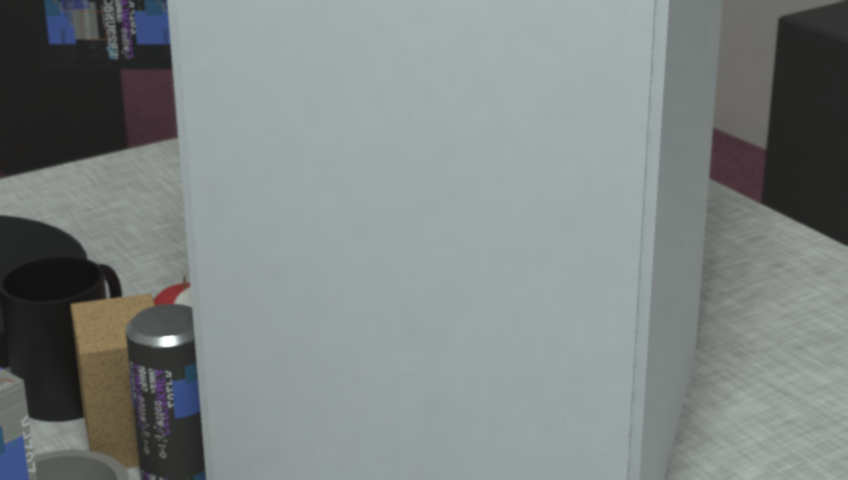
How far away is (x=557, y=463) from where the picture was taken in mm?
942

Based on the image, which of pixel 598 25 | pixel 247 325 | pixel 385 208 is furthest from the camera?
pixel 247 325

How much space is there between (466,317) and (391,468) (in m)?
0.122

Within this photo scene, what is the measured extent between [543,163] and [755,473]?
1.159 feet

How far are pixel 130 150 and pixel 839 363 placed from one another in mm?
762

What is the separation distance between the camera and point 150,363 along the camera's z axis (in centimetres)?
101.0

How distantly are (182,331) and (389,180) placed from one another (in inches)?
7.96

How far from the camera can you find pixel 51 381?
45.26 inches

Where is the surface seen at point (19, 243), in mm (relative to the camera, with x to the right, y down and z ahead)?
(-350, 3, 1373)

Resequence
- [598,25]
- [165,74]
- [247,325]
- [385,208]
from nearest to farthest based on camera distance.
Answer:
[598,25] → [385,208] → [247,325] → [165,74]

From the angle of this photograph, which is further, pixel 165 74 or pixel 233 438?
pixel 165 74

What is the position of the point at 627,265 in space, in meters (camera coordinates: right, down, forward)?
(0.112, 0.014, 0.873)

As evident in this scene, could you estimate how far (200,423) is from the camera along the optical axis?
3.407 ft

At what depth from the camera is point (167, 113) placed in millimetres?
4112

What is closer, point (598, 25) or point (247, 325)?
point (598, 25)

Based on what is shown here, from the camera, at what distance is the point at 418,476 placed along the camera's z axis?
97.4cm

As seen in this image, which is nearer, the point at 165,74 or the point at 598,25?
the point at 598,25

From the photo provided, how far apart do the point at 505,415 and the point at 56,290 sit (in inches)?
16.62

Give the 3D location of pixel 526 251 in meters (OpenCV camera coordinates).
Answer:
(0.057, 0.006, 0.887)

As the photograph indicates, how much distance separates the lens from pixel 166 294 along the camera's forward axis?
1220 mm

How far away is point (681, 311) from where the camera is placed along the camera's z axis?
1.078 metres

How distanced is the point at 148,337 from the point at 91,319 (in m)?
0.113

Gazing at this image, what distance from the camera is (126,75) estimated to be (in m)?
4.372
